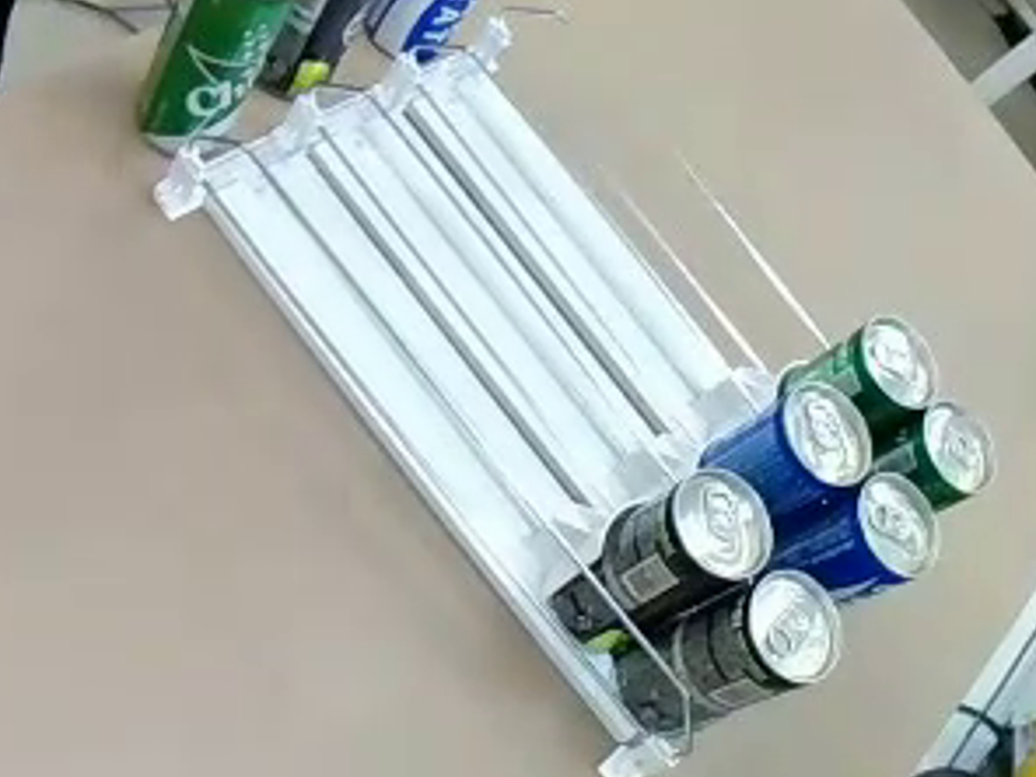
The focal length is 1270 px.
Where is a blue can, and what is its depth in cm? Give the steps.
Location: (806, 453)
Opposite edges: (752, 488), (858, 414)
Apparent size = √((858 - 752)² + (488 - 414)²) = 129 px
Physical size ≈ 6.1 cm
Distance from the camera = focal length · physical size / apparent size = 1270 · 6.1 / 129 = 60.1 cm
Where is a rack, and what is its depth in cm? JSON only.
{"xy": [540, 383], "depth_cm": 67.5}
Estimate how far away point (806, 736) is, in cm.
69.4
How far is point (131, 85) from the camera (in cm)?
60.7
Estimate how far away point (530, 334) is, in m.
0.68
